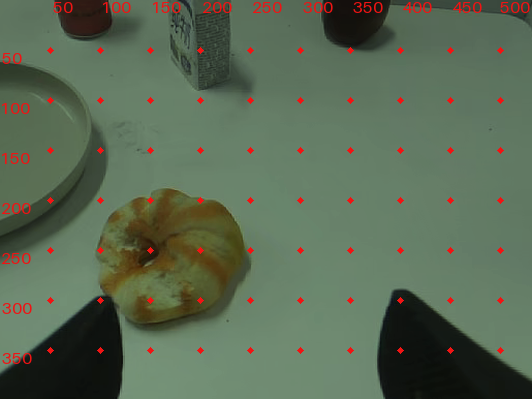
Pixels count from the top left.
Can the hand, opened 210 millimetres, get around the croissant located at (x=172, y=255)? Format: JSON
{"answer": true}
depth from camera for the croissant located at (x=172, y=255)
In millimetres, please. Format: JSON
{"answer_mm": 336}
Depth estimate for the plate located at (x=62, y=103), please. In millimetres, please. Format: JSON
{"answer_mm": 471}
